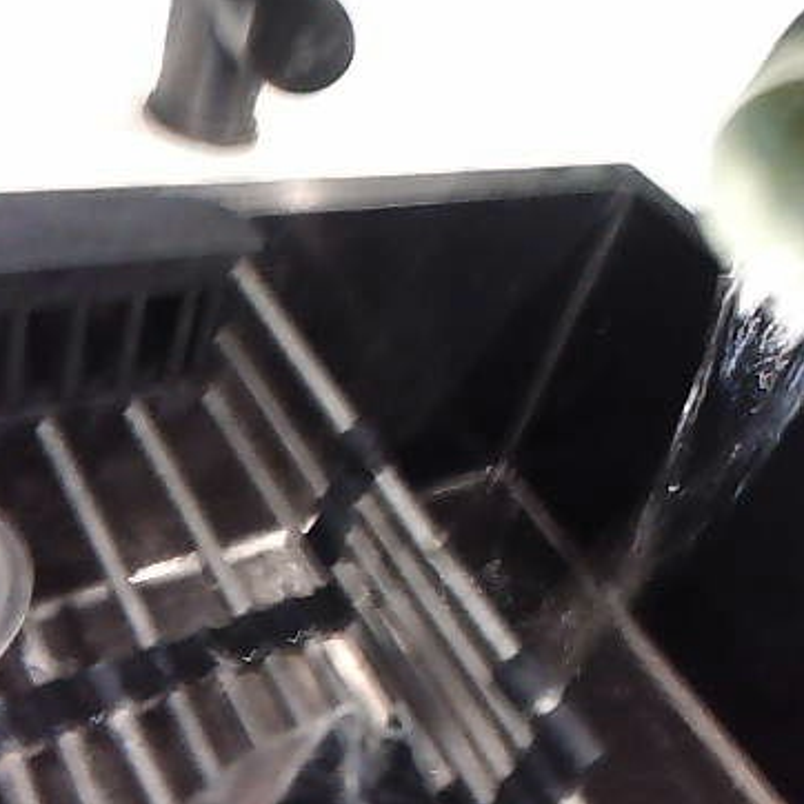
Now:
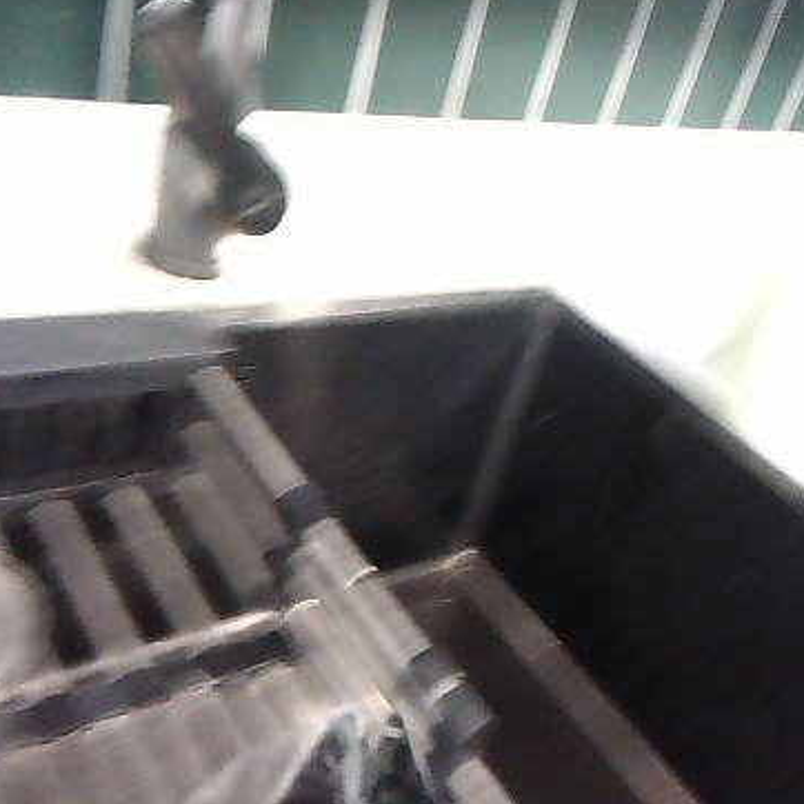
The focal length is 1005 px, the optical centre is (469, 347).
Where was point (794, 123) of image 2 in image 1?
out of view
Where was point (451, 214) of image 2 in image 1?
[513, 67]
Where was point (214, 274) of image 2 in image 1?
[252, 139]
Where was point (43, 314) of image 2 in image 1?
[46, 184]
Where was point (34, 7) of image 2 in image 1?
out of view
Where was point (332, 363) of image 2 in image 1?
[389, 248]
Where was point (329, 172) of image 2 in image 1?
[378, 11]
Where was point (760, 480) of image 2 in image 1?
out of view
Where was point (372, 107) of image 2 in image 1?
out of view
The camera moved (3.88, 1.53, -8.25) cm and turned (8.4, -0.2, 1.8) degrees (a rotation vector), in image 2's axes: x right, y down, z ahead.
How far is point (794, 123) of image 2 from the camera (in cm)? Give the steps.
Match in image 1: out of view, so can't triangulate
Estimated depth ~ 93.8 cm
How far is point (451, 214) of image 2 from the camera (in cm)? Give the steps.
Match in image 1: (513, 67)
Lens distortion: small
Corrected for the turn = (513, 67) rotated by (-8.4, 0.2, -1.8) degrees = (509, 219)
Disparity in x = 509 - 451 = 58 px
Pixels from centre = 509 - 469 = 40 px
Depth = (focal length * move right - pixels from centre * move ahead) / disparity = (1005 * 3.88 - 40 * (-8.25)) / 58 = (3899.4 - (-330)) / 58 = 4229.4 / 58 = 72.9 cm
